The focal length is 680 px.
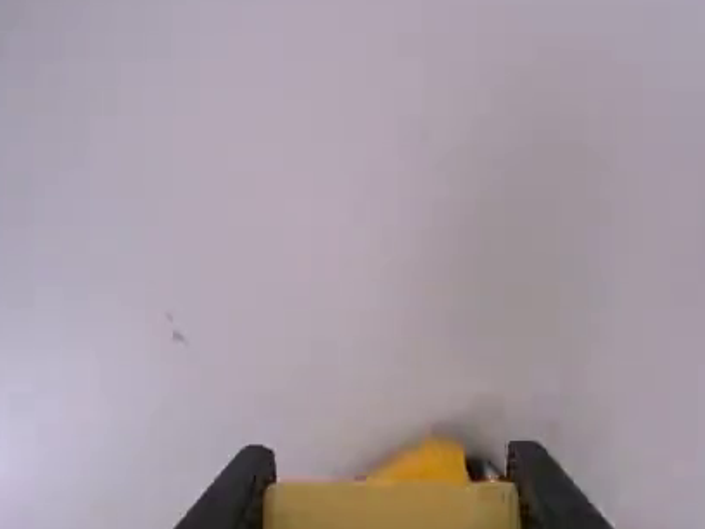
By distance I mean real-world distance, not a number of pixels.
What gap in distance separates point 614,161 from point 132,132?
13.8 centimetres

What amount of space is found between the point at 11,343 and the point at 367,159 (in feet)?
0.430

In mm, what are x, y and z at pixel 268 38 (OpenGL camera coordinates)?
(-23, 63, -189)

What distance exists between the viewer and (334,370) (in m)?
0.203

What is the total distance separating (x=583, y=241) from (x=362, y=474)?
0.095 metres

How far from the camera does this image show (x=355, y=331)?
0.653 feet

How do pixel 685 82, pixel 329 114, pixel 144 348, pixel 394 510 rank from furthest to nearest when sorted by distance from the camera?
pixel 144 348, pixel 329 114, pixel 685 82, pixel 394 510

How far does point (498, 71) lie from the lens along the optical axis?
177 millimetres

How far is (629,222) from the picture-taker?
0.177 m

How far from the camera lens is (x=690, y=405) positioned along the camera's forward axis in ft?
0.598

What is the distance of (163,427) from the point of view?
0.219 meters

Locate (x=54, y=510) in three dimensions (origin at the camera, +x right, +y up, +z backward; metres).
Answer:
(-0.098, -0.081, -0.233)

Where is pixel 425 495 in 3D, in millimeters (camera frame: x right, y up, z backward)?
(9, -28, -84)

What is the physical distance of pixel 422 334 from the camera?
195 mm

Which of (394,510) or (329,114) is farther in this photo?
(329,114)

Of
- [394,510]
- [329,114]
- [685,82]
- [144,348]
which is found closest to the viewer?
[394,510]

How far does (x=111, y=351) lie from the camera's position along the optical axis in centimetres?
21.8

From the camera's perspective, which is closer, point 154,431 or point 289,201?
point 289,201

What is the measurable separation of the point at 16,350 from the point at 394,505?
181mm

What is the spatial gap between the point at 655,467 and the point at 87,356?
17.4 cm

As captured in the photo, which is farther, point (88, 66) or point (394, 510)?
point (88, 66)

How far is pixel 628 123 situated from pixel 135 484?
0.608 feet

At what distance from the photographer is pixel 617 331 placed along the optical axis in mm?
183
